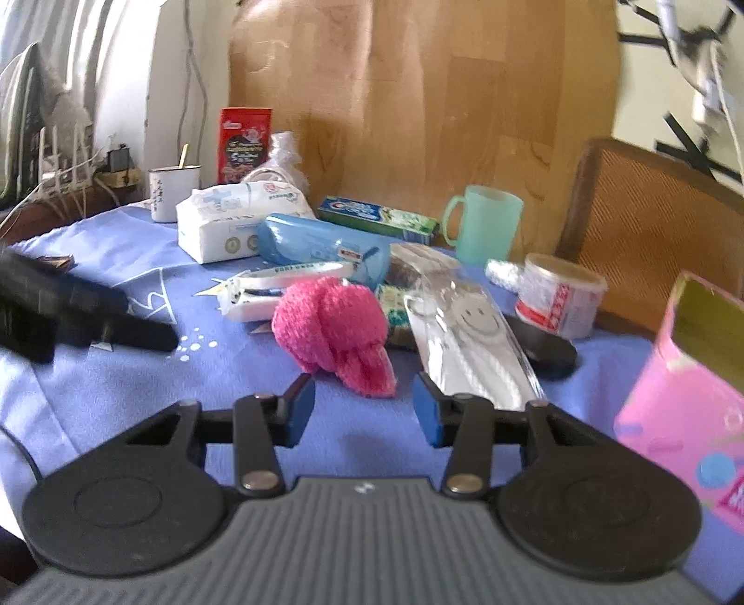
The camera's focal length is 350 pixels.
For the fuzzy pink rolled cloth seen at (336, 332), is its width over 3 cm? Yep.
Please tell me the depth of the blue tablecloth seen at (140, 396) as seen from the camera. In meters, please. 0.164 m.
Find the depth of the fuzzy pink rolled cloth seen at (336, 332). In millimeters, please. 185 mm.
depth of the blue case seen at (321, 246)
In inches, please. 13.0 in.
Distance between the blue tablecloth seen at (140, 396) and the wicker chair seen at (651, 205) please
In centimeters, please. 60.6 cm.
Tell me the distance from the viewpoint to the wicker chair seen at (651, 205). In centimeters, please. 35.3 cm.
